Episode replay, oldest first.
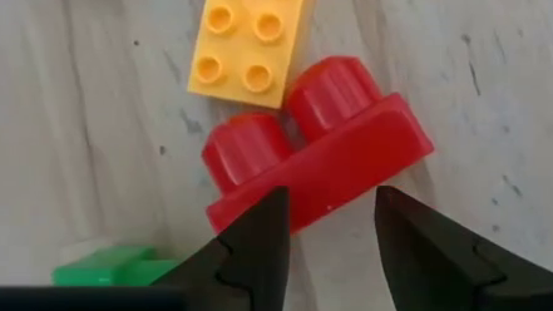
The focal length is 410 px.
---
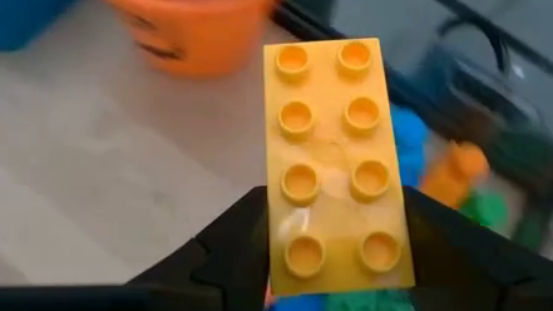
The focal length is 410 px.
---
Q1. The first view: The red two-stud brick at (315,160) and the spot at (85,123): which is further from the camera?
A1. The spot at (85,123)

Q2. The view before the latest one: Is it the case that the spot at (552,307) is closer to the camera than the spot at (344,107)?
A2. Yes

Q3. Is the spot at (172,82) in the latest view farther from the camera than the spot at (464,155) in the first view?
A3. Yes

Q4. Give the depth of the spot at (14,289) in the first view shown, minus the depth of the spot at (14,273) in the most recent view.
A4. -10.4in

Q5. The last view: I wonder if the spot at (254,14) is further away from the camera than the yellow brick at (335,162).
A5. Yes

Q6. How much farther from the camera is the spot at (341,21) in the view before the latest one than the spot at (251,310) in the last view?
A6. 2.0in

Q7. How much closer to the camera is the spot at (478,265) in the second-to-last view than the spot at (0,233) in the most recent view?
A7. 9.7in

